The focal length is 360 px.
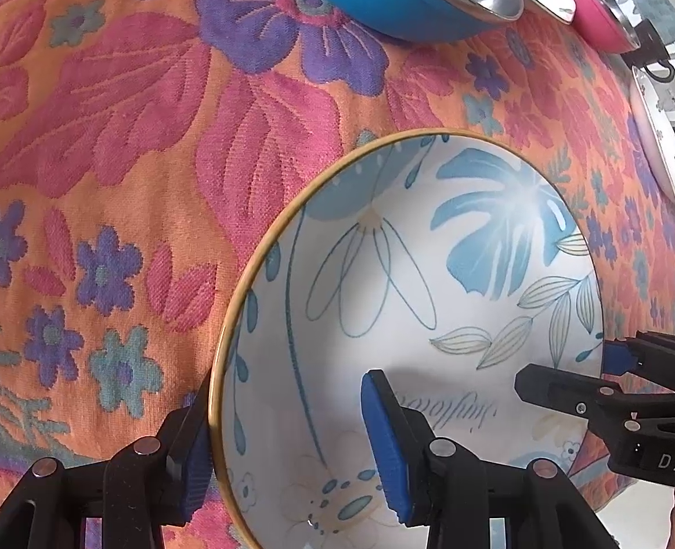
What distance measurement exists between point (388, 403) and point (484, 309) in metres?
0.091

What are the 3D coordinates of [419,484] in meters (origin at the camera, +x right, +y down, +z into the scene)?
(0.021, 0.050, 0.075)

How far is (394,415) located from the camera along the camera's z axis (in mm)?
101

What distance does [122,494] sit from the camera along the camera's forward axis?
5.6 cm

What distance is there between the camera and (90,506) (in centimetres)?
5.7

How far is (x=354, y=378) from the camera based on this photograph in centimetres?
14.4

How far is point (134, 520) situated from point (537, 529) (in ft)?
0.280

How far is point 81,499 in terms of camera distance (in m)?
0.056

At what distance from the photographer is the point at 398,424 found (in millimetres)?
96

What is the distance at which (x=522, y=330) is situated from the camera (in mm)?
176

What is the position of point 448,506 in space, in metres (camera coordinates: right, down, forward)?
(0.025, 0.049, 0.062)

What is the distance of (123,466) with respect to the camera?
0.212 ft

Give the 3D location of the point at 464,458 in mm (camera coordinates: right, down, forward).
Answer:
(34, 46, 79)

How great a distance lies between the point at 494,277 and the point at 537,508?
5.07 inches

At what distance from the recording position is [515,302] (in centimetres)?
17.5
